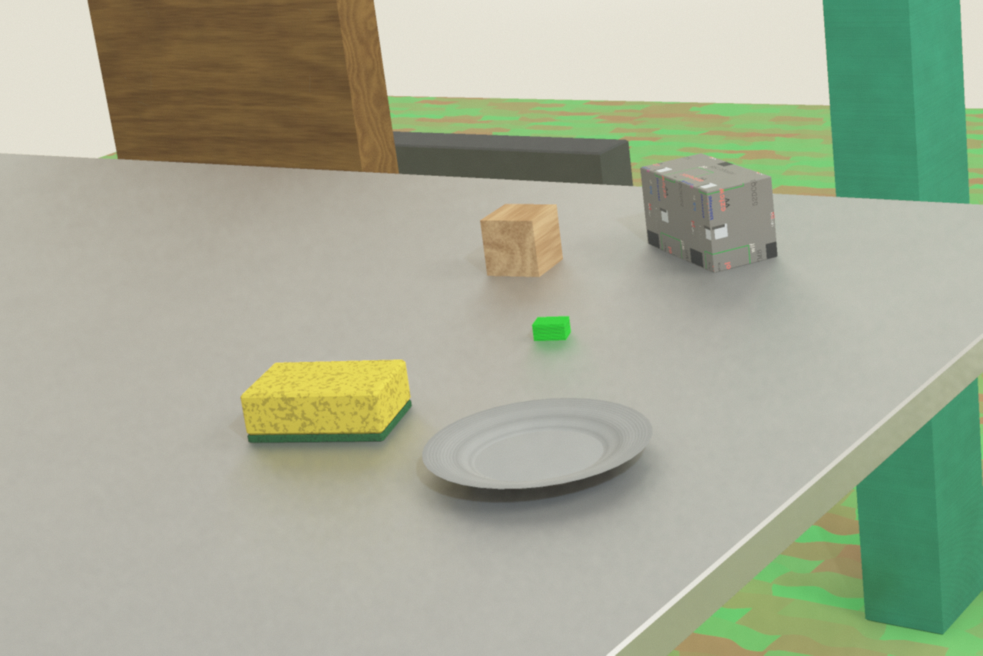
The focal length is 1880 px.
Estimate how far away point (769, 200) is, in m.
1.625
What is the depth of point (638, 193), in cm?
190.3
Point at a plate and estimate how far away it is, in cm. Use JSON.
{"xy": [537, 443], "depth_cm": 129.4}
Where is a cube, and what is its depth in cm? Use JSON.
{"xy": [521, 240], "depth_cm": 167.0}
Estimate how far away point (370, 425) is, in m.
1.342
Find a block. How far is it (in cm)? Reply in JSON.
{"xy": [551, 328], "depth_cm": 150.3}
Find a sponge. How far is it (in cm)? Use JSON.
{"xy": [326, 402], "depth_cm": 134.5}
